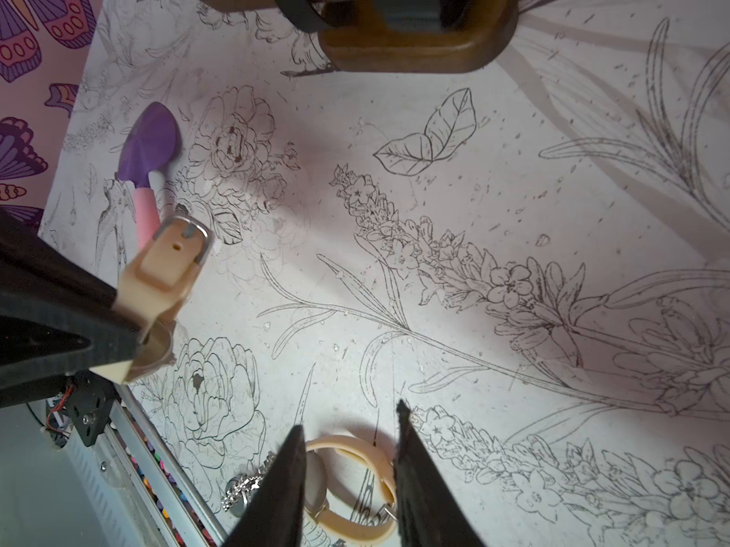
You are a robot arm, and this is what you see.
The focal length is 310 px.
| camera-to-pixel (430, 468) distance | 0.077 metres |
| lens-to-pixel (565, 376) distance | 0.156 metres |
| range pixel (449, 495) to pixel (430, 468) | 0.007 metres |
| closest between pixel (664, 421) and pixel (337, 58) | Pixel (664, 421) |
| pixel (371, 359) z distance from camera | 0.200 metres |
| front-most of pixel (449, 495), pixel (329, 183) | Pixel (449, 495) |
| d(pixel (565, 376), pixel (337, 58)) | 0.225 metres |
